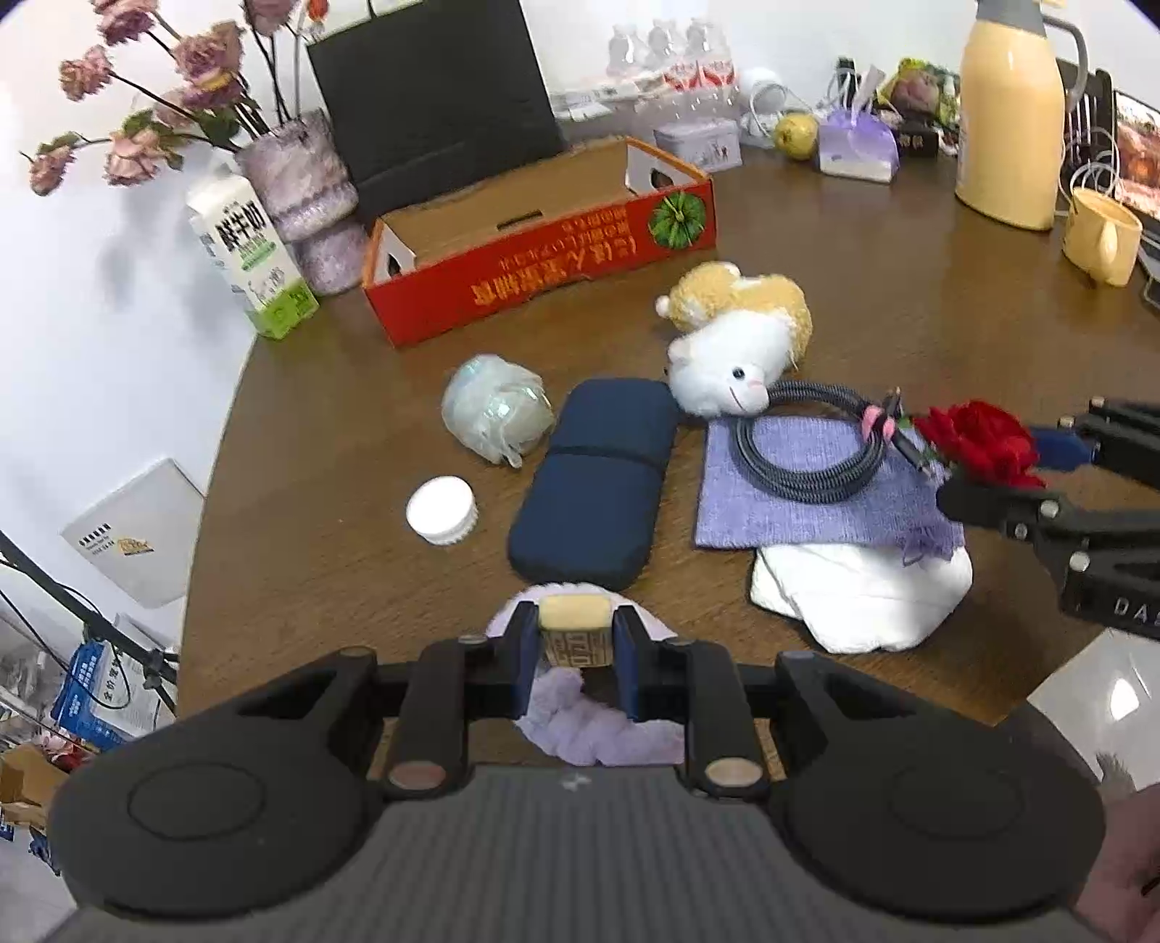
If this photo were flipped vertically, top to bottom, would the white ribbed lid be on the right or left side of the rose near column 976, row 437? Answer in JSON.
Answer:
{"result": "left"}
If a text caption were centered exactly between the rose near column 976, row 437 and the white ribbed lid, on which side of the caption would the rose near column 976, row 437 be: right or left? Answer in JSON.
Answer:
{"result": "right"}
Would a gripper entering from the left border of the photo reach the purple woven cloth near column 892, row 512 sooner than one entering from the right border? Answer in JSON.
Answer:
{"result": "no"}
